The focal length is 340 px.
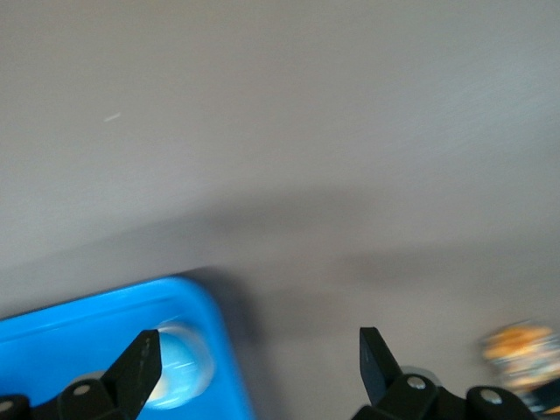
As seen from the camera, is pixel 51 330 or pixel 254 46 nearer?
pixel 254 46

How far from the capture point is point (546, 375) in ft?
0.666

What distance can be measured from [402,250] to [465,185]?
0.060 meters

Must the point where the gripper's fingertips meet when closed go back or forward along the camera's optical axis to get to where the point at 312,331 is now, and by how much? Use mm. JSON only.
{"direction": "forward", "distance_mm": 98}

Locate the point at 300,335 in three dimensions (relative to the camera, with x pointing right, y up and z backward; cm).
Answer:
(1.5, -9.7, -26.4)

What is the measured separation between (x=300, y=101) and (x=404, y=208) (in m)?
0.105

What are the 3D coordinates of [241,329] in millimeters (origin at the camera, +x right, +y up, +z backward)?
(-32, -96, -273)

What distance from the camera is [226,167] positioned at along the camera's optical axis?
258mm

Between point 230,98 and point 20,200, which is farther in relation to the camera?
point 20,200

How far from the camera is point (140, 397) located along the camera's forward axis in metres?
0.127

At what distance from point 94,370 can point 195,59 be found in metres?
0.284

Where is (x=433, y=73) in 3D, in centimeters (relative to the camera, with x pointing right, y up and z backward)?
(10.0, 9.1, -22.2)

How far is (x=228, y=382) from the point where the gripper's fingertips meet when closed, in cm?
11.1

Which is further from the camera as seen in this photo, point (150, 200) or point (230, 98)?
point (150, 200)

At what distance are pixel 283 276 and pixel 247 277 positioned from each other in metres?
0.029

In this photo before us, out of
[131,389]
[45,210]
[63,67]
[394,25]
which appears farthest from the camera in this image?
[45,210]

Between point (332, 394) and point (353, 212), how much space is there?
0.478 ft

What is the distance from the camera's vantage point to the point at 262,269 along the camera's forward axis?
0.263m

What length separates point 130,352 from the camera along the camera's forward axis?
0.127 meters

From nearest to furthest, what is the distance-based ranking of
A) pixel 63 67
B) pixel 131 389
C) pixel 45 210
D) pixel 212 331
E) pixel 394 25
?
1. pixel 131 389
2. pixel 394 25
3. pixel 212 331
4. pixel 63 67
5. pixel 45 210

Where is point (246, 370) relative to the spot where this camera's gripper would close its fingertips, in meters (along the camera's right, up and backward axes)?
(-0.019, -0.071, -0.114)

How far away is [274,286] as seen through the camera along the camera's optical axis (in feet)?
0.863

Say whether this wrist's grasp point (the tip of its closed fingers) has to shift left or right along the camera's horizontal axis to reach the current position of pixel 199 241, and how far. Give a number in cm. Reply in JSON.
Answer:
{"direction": "left", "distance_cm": 5.5}

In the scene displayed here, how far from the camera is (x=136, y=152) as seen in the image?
27.1 centimetres

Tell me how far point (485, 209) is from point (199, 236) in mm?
208

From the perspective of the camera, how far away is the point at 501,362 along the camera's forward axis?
211 millimetres

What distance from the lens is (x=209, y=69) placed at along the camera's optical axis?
0.824 feet
